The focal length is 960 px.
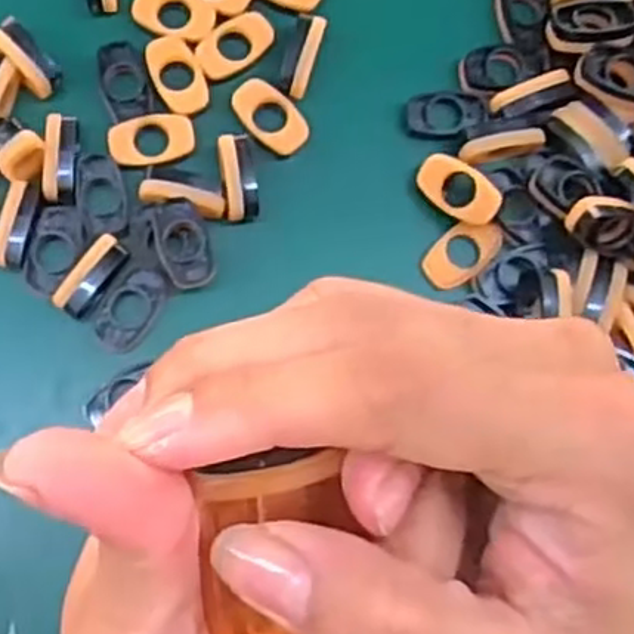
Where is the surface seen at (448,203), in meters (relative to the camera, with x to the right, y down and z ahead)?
(0.049, -0.044, 0.370)

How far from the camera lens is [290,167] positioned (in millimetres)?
374

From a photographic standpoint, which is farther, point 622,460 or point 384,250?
point 384,250

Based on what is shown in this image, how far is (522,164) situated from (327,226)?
7.8 centimetres

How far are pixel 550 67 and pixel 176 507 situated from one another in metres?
0.28

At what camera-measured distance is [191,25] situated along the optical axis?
0.37m

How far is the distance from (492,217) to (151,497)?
242mm

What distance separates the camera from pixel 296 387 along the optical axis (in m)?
0.16

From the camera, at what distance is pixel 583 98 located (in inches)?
14.87

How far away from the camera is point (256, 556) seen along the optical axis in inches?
6.39

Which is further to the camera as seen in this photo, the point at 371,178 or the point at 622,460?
the point at 371,178

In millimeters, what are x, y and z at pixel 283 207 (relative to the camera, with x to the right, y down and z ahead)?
(-14, -43, 372)

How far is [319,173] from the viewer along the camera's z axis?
37.5 cm

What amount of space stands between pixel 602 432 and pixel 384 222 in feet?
0.72

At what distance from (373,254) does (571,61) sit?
0.353 feet

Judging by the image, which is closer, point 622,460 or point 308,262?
point 622,460

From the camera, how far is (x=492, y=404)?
0.16m

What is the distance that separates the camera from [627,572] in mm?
168

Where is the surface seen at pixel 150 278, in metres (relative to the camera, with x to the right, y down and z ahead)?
(-0.062, -0.014, 0.352)

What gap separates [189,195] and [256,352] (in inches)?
7.67

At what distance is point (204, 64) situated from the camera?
0.37 metres
